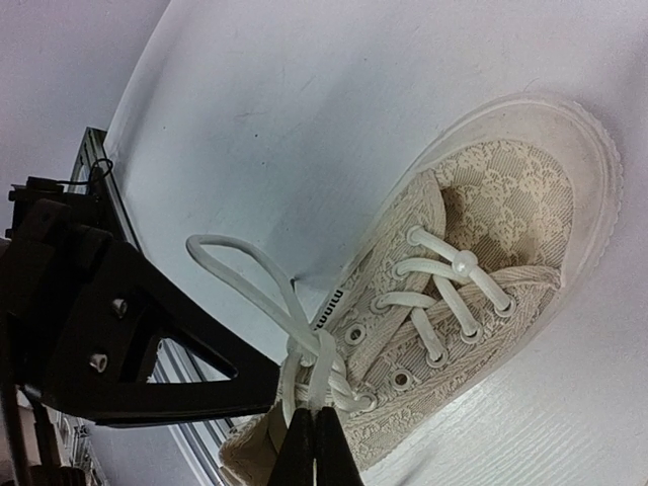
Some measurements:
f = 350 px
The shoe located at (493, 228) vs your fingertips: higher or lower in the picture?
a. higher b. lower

a

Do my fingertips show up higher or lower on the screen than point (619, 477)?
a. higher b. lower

a

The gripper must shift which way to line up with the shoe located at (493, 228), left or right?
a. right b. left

a

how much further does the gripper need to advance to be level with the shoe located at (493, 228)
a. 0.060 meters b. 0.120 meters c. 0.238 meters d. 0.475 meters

a

